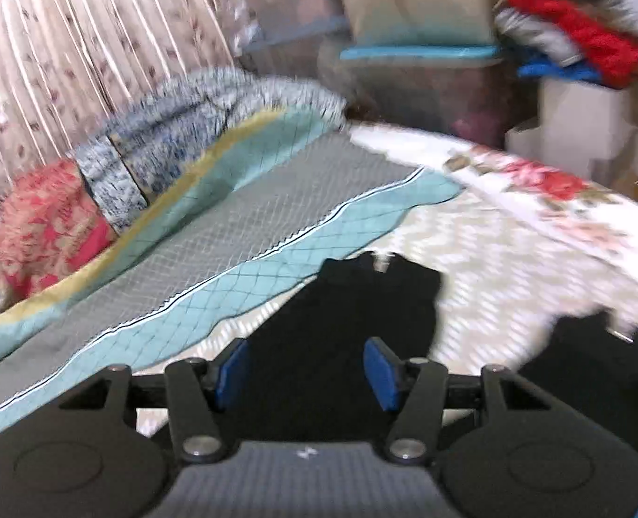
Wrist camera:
Which is further into the scene, the spot at pixel x=193, y=60 or the spot at pixel x=317, y=176? Answer in a sentence.
=> Of the spot at pixel x=193, y=60 and the spot at pixel x=317, y=176, the camera is farther from the spot at pixel x=193, y=60.
How far from the camera would you say the spot at pixel x=532, y=158 is, in inches? Round it. Answer in a sentence.
=> Relative to the camera, the spot at pixel x=532, y=158 sits at a depth of 18 inches.
which is deeper the spot at pixel x=514, y=263 or the spot at pixel x=229, y=57
Answer in a sentence.
=> Between the spot at pixel x=514, y=263 and the spot at pixel x=229, y=57, the object deeper in the scene is the spot at pixel x=229, y=57.
the spot at pixel x=275, y=341 further from lens than the spot at pixel x=289, y=156
Write 1 for yes and 0 for no.
=> 0
If you measured straight from the spot at pixel x=514, y=263 to the spot at pixel x=275, y=341 with a ruler, what would you get, in inches? Round it. Answer in a sentence.
=> The real-world distance between the spot at pixel x=514, y=263 and the spot at pixel x=275, y=341 is approximately 9 inches.
